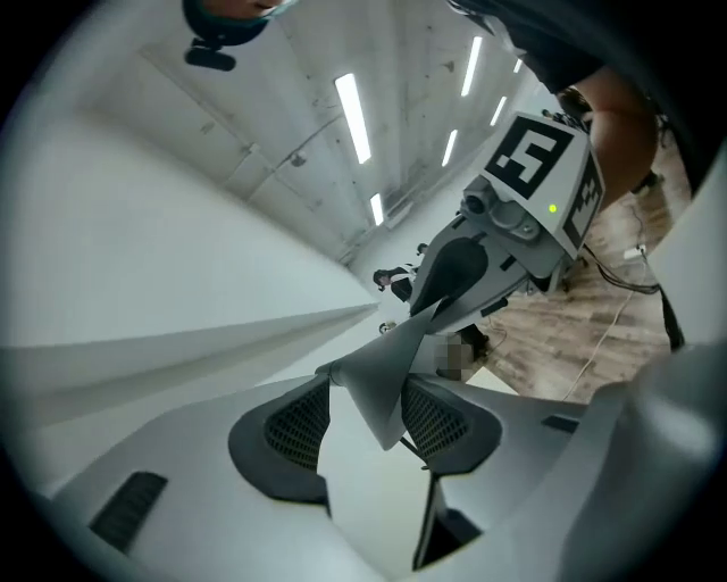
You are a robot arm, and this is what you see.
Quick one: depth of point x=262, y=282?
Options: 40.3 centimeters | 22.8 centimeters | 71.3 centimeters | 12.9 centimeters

71.3 centimeters

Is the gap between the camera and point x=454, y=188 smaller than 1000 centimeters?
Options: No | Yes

Yes

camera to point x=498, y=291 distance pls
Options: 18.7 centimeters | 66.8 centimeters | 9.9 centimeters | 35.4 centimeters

9.9 centimeters

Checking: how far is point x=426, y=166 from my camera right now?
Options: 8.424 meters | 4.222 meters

4.222 meters

